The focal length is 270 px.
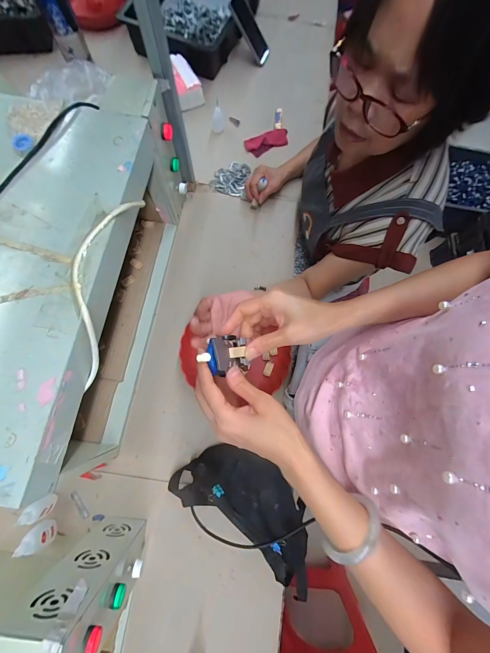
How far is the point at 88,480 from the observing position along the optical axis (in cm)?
56.4

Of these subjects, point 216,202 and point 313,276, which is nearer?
point 313,276

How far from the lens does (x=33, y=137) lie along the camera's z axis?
1.424ft

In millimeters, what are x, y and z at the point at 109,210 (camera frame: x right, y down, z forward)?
(-211, -181, 414)

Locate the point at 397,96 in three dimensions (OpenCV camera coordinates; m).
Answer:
(0.182, -0.274, 0.317)

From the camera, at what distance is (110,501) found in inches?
21.98

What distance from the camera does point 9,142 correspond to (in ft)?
1.418

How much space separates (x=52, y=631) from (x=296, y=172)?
0.950 meters

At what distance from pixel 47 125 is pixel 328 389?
621 mm

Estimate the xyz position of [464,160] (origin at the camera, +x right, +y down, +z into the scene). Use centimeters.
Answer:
(130.0, -98.3, 157.4)

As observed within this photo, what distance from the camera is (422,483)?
20.8 cm

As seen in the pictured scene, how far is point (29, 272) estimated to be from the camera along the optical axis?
38.2 cm

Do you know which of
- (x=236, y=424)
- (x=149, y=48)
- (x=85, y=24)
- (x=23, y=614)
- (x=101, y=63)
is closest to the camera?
(x=236, y=424)

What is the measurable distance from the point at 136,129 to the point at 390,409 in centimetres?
57.1

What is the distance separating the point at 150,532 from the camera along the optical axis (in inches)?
21.28

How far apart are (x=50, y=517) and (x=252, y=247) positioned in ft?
2.526

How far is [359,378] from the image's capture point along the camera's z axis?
31.8 centimetres

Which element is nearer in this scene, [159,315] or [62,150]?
[62,150]

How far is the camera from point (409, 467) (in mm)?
227

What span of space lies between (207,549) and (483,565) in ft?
1.756

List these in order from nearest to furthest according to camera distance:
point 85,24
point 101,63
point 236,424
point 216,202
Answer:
point 236,424 < point 216,202 < point 85,24 < point 101,63

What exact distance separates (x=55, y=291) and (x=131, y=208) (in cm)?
17.4
